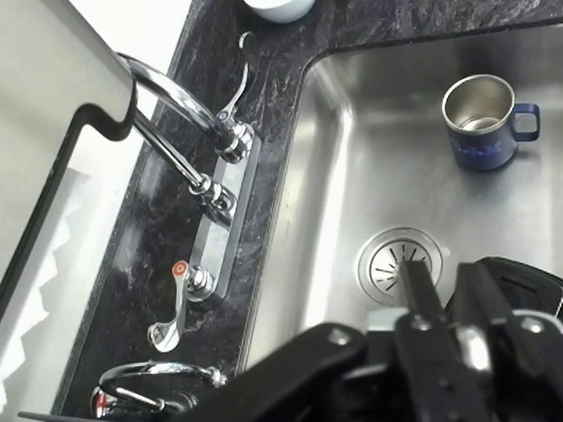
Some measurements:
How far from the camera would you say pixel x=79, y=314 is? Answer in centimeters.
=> 62.0 cm
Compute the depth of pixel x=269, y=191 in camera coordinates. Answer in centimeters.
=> 74.4 cm
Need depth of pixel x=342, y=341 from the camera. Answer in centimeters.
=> 11.6 cm
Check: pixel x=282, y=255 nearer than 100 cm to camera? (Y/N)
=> Y
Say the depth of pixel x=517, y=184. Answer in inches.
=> 30.2 in
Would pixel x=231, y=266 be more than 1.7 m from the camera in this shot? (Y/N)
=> N
